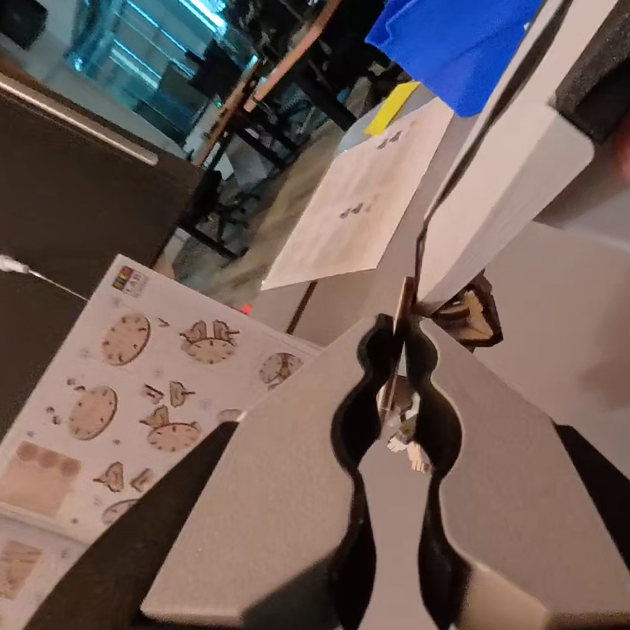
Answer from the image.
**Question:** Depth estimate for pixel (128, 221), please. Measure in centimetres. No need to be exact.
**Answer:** 42

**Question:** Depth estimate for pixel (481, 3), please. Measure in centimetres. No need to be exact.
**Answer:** 35

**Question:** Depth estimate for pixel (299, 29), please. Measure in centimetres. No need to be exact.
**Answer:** 220

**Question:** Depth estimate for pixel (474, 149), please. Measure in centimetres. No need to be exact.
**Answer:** 14

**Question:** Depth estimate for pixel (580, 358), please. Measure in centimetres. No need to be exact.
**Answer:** 21

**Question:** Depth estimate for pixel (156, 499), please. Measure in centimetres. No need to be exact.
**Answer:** 8

